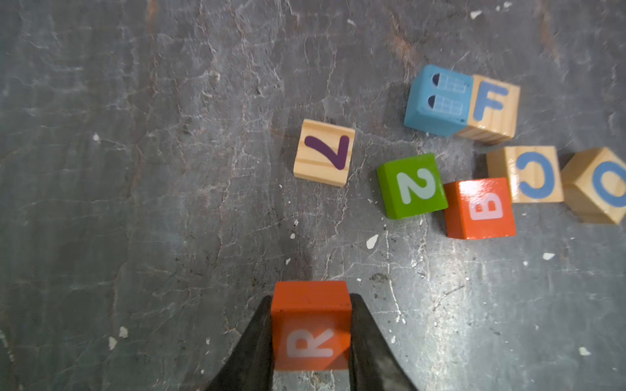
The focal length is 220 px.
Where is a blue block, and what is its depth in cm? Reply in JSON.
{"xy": [440, 96], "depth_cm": 12.1}
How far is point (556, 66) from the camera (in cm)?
14.7
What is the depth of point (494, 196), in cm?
11.9
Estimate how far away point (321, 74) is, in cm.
14.1
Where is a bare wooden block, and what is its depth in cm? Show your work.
Location: (529, 165)
Edges: (524, 146), (525, 202)
Size in pixels = √((525 - 524)² + (202 - 146)²) = 56 px
Actual size ≈ 3.0 cm
Distance = focal length · actual size / size in pixels = 220 · 3.0 / 56 = 11.8 cm
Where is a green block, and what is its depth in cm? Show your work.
Location: (409, 180)
Edges: (382, 193), (440, 179)
Size in pixels = √((440 - 382)² + (193 - 179)²) = 60 px
Actual size ≈ 3.1 cm
Distance = focal length · actual size / size in pixels = 220 · 3.1 / 60 = 11.4 cm
